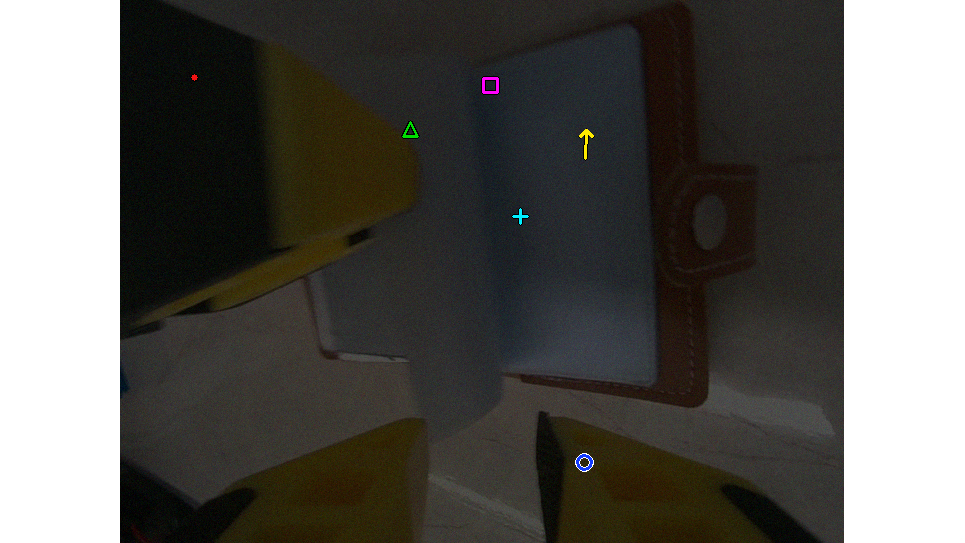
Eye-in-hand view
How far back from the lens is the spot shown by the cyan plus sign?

5.3 inches or so.

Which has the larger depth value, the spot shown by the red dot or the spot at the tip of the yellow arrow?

That would be the spot at the tip of the yellow arrow.

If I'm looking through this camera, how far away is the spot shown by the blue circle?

The spot shown by the blue circle sits about 2.7 inches away.

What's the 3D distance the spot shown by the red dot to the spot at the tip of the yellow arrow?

I'd say 3.5 inches.

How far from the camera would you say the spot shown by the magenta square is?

Around 5.1 inches.

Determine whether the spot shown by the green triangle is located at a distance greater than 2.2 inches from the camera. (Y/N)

Y

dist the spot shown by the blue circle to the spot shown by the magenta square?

About 4.1 inches apart.

